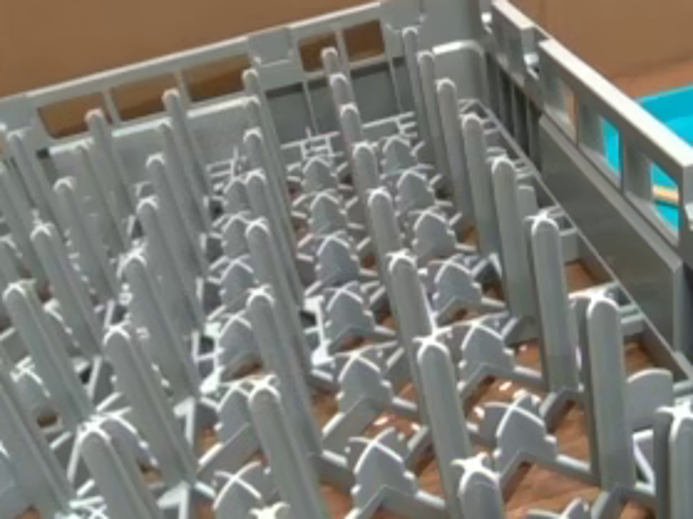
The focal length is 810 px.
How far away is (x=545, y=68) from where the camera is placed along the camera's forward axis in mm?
418

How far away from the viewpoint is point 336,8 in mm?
571

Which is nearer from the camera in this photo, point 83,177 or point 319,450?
point 319,450

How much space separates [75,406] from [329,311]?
0.127m

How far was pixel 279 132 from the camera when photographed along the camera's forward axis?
58.6cm

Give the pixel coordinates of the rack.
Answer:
(289,351)

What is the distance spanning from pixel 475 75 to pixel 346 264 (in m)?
0.192

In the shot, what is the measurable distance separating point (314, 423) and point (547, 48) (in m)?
0.222

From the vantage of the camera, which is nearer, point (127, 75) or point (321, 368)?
point (321, 368)

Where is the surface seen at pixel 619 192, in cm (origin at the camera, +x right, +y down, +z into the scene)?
(12.0, -3.0, 35.4)

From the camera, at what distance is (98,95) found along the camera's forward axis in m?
0.571

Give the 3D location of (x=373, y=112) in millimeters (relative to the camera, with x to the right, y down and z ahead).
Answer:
(19, -107, 587)

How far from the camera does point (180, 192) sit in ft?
1.662

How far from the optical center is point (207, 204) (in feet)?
1.792

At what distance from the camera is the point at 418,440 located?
321 mm

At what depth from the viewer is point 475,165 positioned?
0.405m

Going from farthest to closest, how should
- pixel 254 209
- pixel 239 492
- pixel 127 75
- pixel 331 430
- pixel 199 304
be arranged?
pixel 127 75, pixel 254 209, pixel 199 304, pixel 331 430, pixel 239 492

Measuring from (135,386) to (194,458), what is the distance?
2.29 inches
